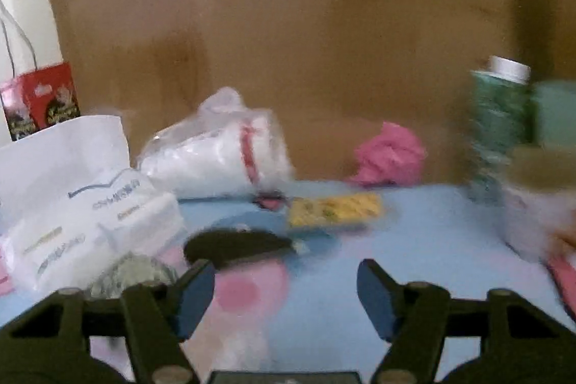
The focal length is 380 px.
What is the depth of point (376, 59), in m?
0.382
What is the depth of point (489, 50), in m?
0.331
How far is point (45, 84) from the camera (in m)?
0.418
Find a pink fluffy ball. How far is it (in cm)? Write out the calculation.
Location: (389, 153)
Edge pixels: (355, 150), (423, 163)
Size in the image = √((423 − 355)² + (163 − 150)²) = 69 px
True size ≈ 7.0 cm
Depth = focal length × true size / size in the image = 380 × 7.0 / 69 = 38.6 cm
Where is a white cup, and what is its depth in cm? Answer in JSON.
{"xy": [549, 196], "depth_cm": 20.1}
